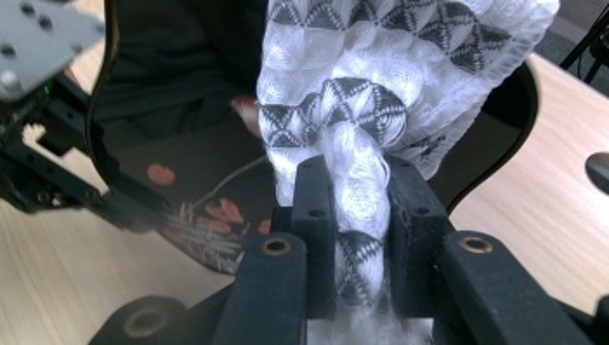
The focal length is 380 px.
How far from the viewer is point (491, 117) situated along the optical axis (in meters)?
0.14

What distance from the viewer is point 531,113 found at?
138 millimetres

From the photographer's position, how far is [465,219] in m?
0.31

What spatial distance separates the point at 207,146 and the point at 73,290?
0.639 ft

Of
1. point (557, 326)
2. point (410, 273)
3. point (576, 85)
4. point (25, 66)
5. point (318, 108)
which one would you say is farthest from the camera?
point (576, 85)

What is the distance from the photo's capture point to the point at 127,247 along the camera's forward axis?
0.998 ft

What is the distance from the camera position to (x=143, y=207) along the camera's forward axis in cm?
22.9

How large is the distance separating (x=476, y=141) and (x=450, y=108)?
6.8 centimetres

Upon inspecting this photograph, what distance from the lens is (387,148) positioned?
0.336 feet

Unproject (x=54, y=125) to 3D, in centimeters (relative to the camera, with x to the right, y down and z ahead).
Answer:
(-14.2, -2.7, 21.8)

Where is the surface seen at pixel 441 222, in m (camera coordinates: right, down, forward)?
(0.028, 0.010, 0.075)

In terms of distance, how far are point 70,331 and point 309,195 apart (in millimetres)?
274

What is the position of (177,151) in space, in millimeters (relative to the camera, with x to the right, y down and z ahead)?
(-62, -10, 188)

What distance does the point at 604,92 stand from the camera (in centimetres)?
111.1

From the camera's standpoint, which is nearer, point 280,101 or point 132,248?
point 280,101

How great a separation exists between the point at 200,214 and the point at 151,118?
0.07m

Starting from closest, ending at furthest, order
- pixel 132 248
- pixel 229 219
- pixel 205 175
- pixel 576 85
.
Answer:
pixel 205 175 → pixel 229 219 → pixel 132 248 → pixel 576 85

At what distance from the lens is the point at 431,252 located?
0.08 meters

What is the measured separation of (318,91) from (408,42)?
2.8 centimetres

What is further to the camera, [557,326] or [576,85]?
[576,85]

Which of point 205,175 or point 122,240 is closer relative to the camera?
point 205,175

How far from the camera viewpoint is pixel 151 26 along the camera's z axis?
0.458ft

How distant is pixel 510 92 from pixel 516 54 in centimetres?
5.2
